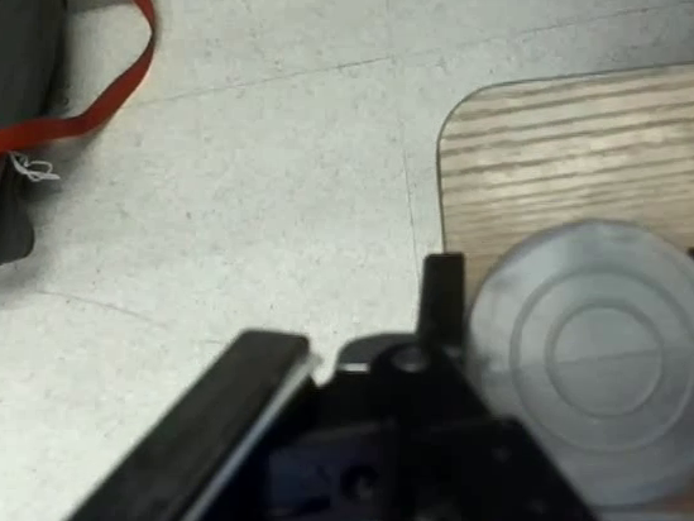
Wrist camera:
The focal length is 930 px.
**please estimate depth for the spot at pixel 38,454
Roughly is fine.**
40 inches

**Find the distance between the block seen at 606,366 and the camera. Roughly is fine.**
6 inches

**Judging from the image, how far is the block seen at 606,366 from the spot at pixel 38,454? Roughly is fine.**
38 inches

